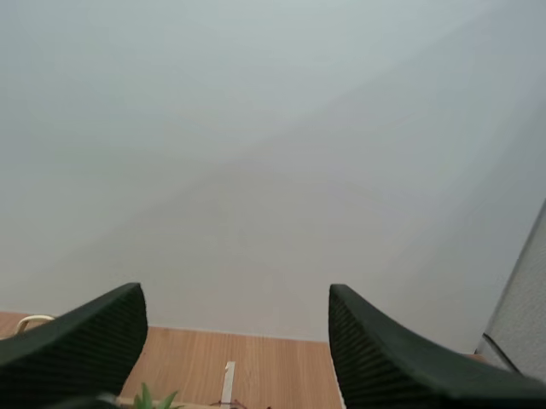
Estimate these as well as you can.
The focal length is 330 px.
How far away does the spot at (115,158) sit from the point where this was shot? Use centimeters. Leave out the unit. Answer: 43.8
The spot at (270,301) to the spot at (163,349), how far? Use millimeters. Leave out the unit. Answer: 179
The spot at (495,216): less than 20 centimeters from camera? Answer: No
